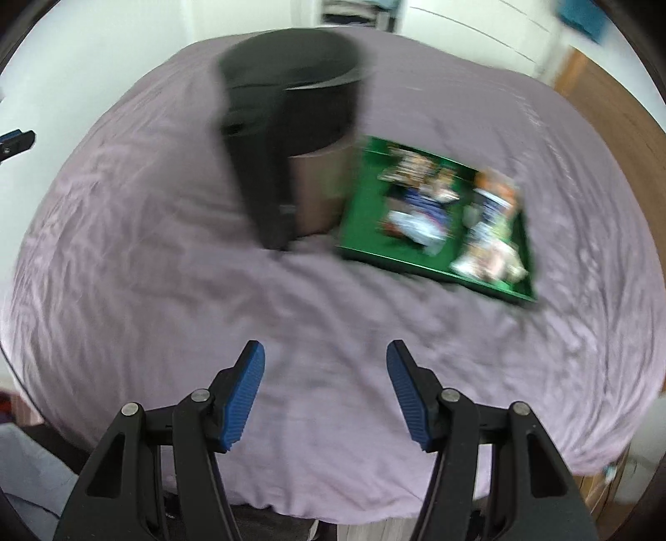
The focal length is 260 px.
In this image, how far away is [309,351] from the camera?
25.9 cm

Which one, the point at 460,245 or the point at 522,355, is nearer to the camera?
the point at 522,355

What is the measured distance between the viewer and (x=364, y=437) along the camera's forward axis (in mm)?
229

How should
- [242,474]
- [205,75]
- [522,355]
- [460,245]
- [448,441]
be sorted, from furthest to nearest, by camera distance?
[205,75] > [460,245] > [522,355] > [242,474] > [448,441]

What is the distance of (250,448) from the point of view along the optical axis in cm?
21.7

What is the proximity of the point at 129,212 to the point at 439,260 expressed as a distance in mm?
480

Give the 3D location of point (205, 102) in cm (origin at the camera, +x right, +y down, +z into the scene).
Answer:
(-26.9, -39.6, 42.8)

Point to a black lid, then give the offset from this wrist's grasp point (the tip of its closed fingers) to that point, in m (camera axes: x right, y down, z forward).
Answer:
(300, 124), offset (-0.020, -0.152, 0.037)

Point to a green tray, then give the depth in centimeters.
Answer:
[362,232], 33.9 centimeters

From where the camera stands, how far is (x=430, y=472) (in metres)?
0.216

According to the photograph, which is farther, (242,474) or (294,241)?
(294,241)

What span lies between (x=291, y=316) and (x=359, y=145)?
19.6 centimetres

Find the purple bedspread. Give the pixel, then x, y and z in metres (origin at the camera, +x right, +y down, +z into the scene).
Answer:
(166,291), at (-0.197, 0.015, 0.274)

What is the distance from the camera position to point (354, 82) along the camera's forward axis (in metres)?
0.145

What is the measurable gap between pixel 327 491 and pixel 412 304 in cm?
23.6

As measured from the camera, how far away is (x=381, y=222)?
34.8cm

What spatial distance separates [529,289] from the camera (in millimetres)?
300

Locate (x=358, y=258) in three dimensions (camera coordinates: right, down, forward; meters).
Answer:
(0.039, -0.026, 0.310)

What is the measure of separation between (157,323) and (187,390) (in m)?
0.089

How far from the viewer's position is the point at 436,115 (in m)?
0.435
